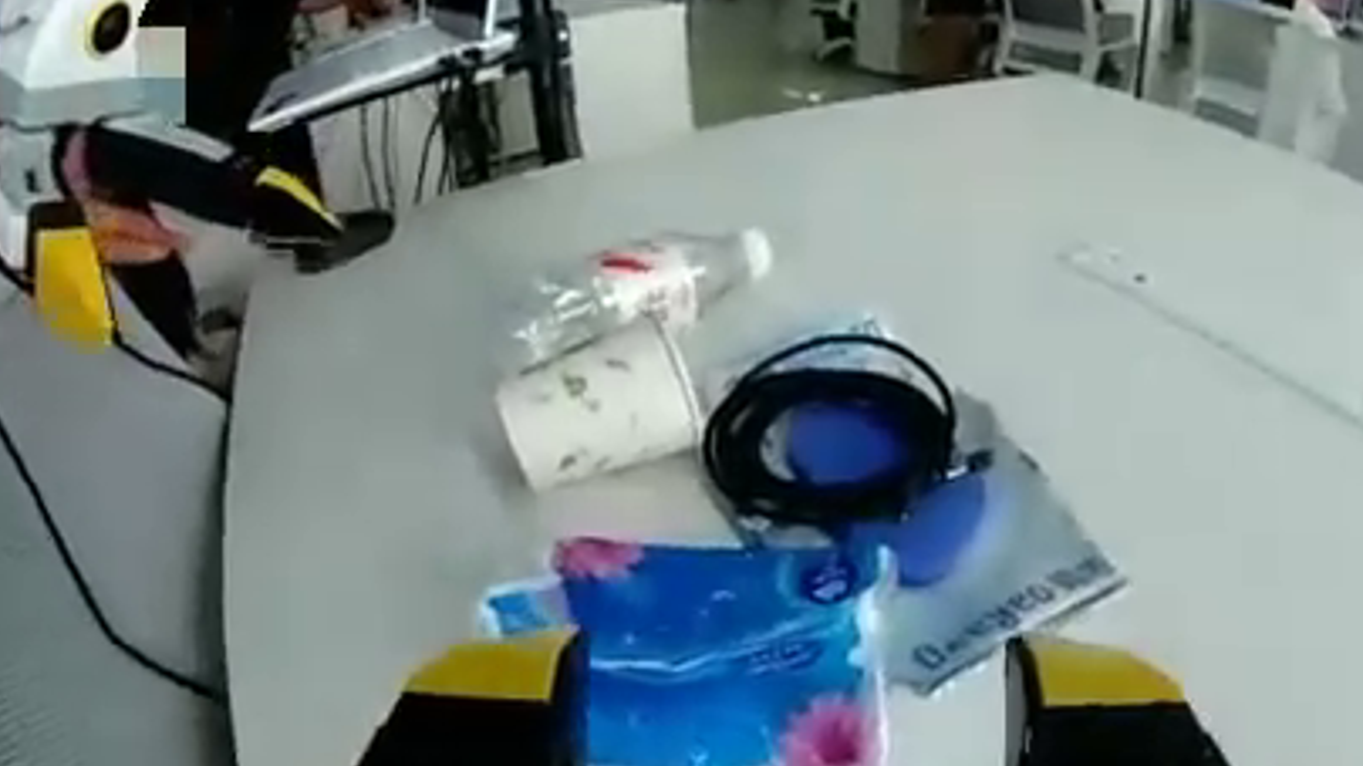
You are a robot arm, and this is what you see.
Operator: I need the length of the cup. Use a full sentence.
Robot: Measured along its longest side, the cup is about 8.2 centimetres.
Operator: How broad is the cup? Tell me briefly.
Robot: The true width of the cup is 5.5 centimetres.
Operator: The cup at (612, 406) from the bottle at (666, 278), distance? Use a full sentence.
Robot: Taking depth into account, the cup at (612, 406) and the bottle at (666, 278) are 12.0 centimetres apart.
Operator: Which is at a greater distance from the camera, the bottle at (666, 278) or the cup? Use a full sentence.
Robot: Between the bottle at (666, 278) and the cup, the greater distance from the camera belongs to the bottle.
